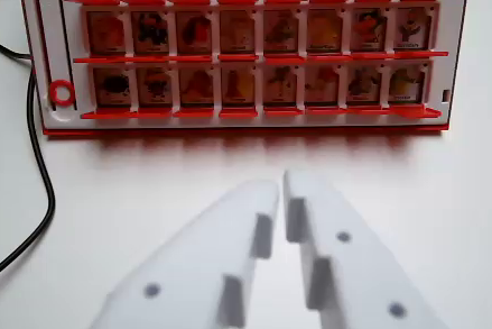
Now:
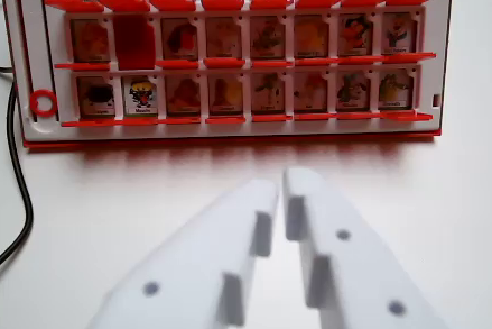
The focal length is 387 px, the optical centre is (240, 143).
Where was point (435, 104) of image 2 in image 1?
[444, 100]
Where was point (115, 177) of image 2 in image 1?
[132, 166]
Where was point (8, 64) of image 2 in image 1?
[26, 51]
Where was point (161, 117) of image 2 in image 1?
[175, 108]
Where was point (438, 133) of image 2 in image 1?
[446, 127]
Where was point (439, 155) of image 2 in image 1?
[447, 148]
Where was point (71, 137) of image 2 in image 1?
[89, 126]
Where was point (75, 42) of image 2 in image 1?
[91, 33]
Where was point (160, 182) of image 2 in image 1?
[174, 171]
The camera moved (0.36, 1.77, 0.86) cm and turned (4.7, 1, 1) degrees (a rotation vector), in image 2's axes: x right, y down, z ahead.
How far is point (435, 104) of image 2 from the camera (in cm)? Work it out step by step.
Match in image 1: (444, 100)
Lens distortion: small
Corrected for the turn = (444, 100) rotated by (-4.7, -1, -1) degrees = (434, 129)
Parallax in y = 129 - 104 = 25 px
Pixels from centre = 129 - 143 = -14 px
Depth = (focal length * move down - pixels from centre * move ahead) / parallax = (387 * 1.77 - (-14) * 0.86) / 25 = (684.99 - (-12.04)) / 25 = 697.03 / 25 = 27.9 cm
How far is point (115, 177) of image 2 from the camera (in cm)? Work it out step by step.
Match in image 1: (132, 166)
Lens distortion: small
Corrected for the turn = (132, 166) rotated by (-4.7, -1, -1) degrees = (124, 200)
Parallax in y = 200 - 177 = 23 px
Pixels from centre = 200 - 143 = 57 px
Depth = (focal length * move down - pixels from centre * move ahead) / parallax = (387 * 1.77 - 57 * 0.86) / 23 = (684.99 - 49.02) / 23 = 635.97 / 23 = 27.7 cm
